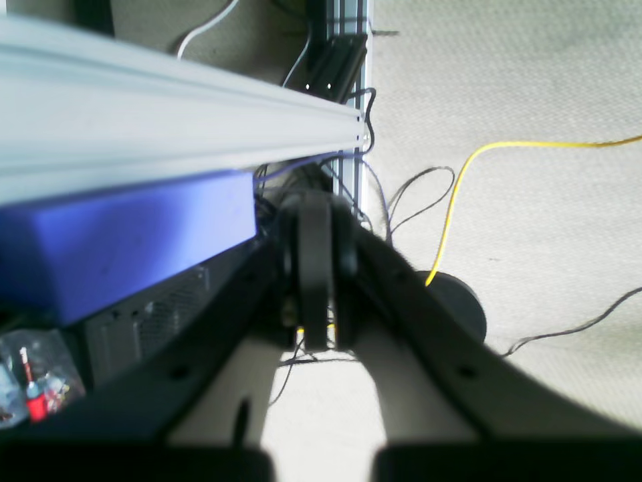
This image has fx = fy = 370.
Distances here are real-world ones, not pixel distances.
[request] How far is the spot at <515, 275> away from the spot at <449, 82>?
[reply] 409mm
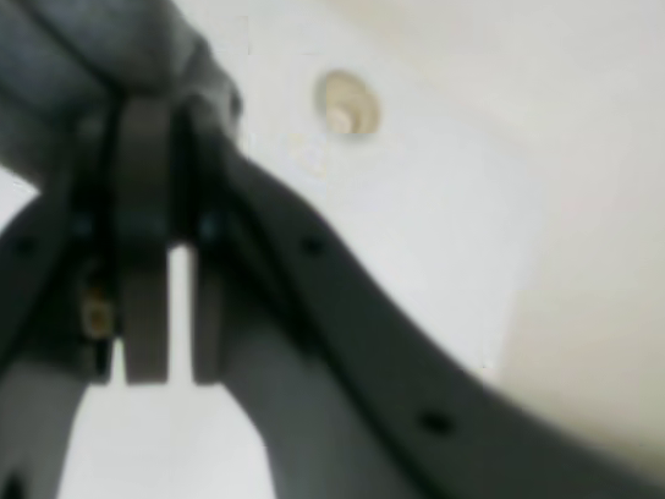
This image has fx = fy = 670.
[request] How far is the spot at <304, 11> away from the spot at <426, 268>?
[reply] 263mm
